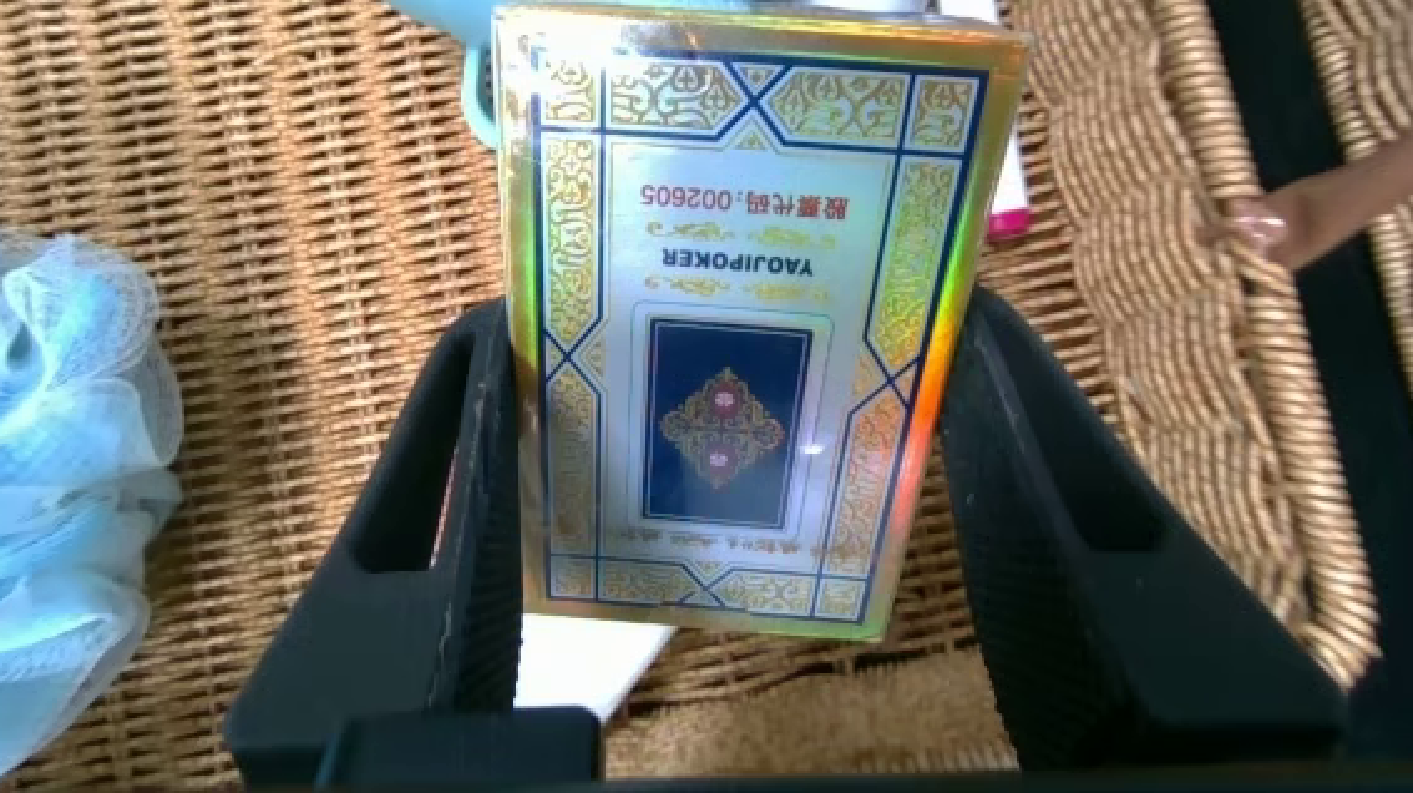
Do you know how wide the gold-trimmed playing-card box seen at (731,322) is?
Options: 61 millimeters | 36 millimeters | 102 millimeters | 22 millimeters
61 millimeters
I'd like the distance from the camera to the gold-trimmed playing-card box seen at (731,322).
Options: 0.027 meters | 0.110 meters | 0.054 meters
0.110 meters
